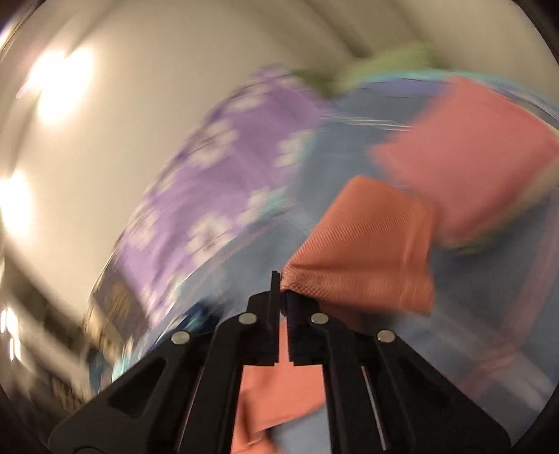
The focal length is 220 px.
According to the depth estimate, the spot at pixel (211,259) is 0.775 m from the camera.
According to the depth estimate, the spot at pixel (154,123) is 1.026 m from the camera.
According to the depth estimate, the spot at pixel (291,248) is 0.593 m from the camera.
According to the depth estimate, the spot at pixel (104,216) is 1.073 m from the camera.
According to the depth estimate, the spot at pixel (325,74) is 0.999 m from the camera.
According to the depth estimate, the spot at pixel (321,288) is 0.104 m from the camera.
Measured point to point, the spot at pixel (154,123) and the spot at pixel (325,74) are 1.033 m apart.
